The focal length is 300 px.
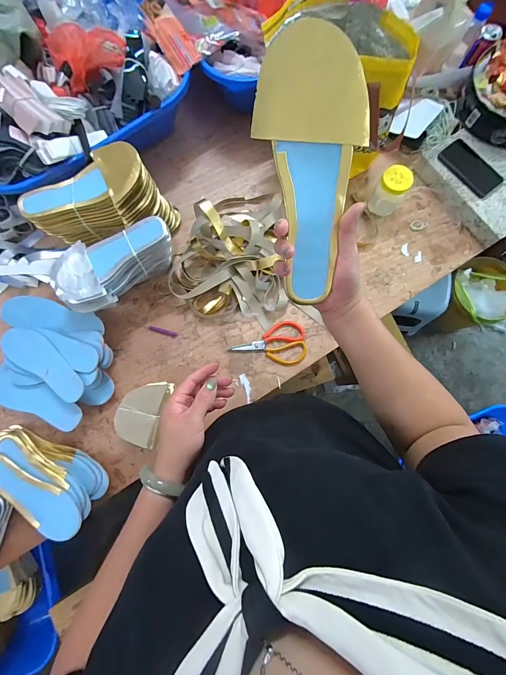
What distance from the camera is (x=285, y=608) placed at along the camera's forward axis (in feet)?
0.519

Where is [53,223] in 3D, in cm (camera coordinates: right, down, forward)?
(-44.5, -25.5, 66.2)

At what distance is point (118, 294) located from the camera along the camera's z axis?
0.663 metres

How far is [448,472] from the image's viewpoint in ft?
0.776

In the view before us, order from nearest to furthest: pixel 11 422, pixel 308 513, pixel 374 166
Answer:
pixel 308 513 < pixel 11 422 < pixel 374 166

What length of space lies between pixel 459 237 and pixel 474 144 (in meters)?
0.245

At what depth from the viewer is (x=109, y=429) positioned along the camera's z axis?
71.1 centimetres

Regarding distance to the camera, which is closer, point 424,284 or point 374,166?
point 424,284

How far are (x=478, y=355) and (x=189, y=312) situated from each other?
141.0cm

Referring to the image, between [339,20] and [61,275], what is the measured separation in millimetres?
823

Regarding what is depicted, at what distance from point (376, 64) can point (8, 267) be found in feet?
3.148

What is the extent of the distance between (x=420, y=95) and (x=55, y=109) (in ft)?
3.200

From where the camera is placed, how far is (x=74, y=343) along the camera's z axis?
0.654 m

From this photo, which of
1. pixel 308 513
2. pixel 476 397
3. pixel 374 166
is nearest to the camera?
pixel 308 513

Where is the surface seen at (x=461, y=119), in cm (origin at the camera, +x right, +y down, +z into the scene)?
(56.5, -59.0, 80.5)

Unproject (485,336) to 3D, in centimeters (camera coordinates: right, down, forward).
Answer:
(113.0, -0.5, 144.6)

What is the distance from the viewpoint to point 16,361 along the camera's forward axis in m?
0.685

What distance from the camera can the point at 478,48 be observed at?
2.608 ft

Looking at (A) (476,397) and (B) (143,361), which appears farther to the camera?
(A) (476,397)

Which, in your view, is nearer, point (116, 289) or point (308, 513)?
point (308, 513)

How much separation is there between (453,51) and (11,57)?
1.157 metres

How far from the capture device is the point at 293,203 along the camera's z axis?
327 mm

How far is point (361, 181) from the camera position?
33.29 inches
